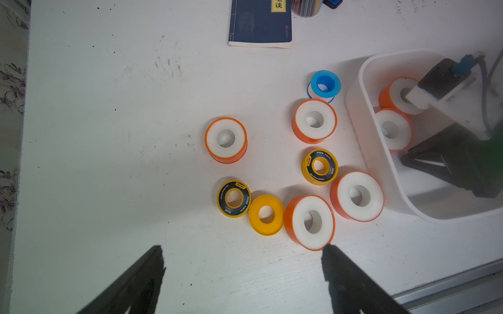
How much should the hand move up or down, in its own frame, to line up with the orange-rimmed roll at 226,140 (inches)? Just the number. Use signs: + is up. -1.3
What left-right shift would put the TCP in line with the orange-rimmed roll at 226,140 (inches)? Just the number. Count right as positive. -1.6
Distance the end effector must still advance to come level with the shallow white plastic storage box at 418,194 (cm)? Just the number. 17.0
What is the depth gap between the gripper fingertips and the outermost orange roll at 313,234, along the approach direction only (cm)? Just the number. 11.2
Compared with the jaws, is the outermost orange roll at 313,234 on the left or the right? right
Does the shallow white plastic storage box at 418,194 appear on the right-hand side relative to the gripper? yes
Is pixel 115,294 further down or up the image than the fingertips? down
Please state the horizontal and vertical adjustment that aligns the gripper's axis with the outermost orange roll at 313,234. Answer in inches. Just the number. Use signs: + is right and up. [3.6, -4.7]
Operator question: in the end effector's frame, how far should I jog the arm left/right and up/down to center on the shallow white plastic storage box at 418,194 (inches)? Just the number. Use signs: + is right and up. [11.1, -3.9]
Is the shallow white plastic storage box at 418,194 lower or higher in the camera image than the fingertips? higher
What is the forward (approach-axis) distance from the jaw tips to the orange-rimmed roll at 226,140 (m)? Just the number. 0.231
